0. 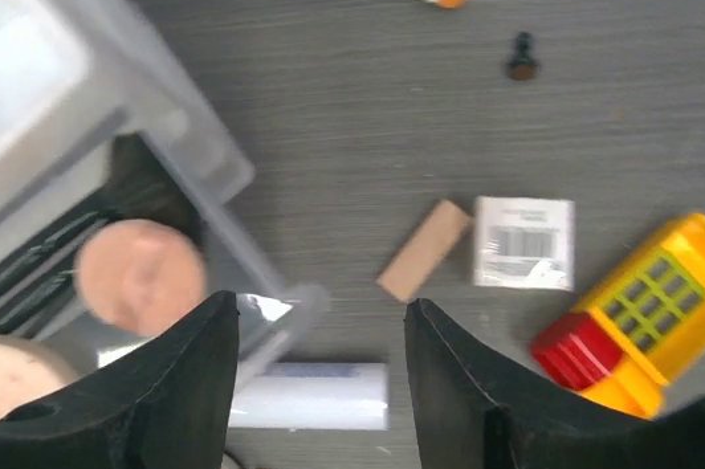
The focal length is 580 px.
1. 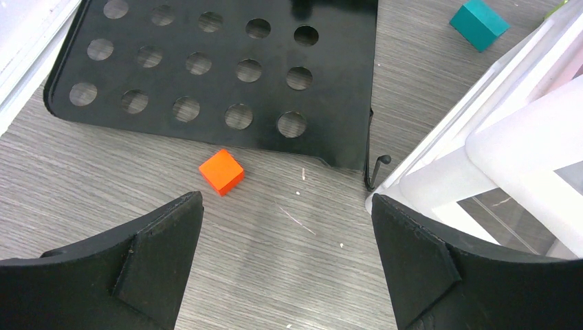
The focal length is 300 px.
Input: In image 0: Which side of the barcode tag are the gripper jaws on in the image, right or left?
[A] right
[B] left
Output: B
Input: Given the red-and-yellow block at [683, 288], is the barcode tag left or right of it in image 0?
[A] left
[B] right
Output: A
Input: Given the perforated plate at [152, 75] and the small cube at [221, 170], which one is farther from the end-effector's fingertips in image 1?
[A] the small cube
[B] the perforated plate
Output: B
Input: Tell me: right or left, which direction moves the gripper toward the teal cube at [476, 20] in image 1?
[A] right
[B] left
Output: A
